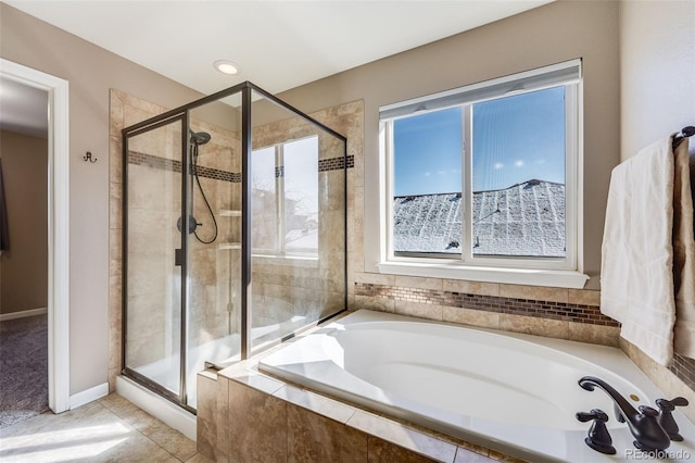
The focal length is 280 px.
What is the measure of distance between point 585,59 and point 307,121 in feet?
5.55

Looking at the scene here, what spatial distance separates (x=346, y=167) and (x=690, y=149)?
177 centimetres

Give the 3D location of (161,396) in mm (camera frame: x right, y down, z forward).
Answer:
(-1188, 1049, 1789)

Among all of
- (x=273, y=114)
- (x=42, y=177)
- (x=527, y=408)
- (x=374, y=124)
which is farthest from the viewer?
(x=42, y=177)

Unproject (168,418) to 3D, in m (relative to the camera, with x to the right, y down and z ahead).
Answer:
(-1.08, 1.13, 1.69)

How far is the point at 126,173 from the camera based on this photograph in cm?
208

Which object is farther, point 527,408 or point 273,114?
point 273,114

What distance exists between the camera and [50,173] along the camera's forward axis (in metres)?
1.76

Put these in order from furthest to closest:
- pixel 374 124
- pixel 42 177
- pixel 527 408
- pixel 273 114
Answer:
pixel 42 177
pixel 374 124
pixel 273 114
pixel 527 408

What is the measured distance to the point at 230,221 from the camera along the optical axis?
1758 millimetres

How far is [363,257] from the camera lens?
7.22 ft

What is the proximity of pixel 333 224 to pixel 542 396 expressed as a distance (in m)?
1.61

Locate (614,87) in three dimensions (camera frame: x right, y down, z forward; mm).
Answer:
(1403, -757, 1477)

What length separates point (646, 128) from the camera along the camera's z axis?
122cm

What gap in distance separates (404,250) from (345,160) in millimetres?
859

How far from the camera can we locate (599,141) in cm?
151

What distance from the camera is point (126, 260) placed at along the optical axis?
81.7 inches

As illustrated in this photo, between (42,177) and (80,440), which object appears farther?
(42,177)

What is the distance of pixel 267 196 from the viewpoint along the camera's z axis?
1828 millimetres

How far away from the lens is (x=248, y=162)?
1.54 m

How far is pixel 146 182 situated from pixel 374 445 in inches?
87.0

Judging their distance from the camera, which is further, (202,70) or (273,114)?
(202,70)

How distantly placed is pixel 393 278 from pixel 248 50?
196cm
